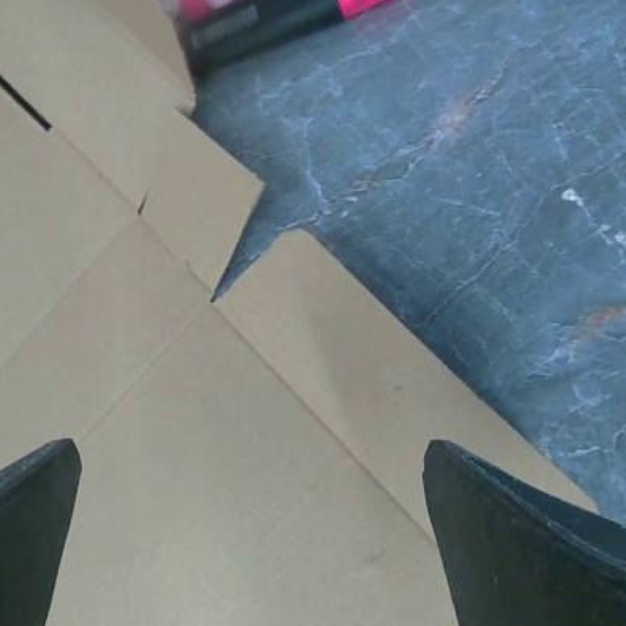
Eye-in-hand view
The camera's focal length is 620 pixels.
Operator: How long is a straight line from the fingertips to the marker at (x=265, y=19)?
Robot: approximately 209 mm
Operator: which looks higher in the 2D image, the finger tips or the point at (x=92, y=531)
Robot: the finger tips
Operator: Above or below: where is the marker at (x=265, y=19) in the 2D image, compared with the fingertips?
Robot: above
